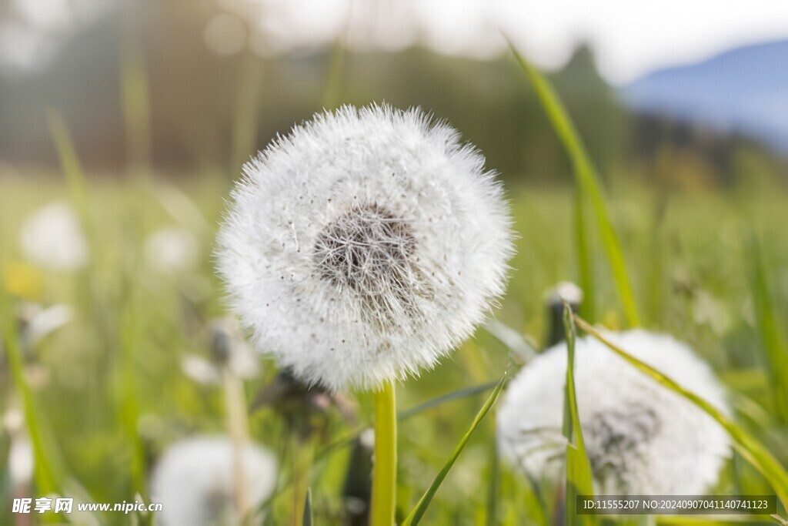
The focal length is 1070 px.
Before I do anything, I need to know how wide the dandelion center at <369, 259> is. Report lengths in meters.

around 0.017m

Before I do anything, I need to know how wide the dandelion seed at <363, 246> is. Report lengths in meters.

around 0.043m

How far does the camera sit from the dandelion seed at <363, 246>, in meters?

around 0.159m

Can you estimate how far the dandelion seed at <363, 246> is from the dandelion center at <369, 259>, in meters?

around 0.002m

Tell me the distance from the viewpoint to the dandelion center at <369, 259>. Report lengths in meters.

around 0.158m

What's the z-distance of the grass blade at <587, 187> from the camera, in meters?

around 0.231m

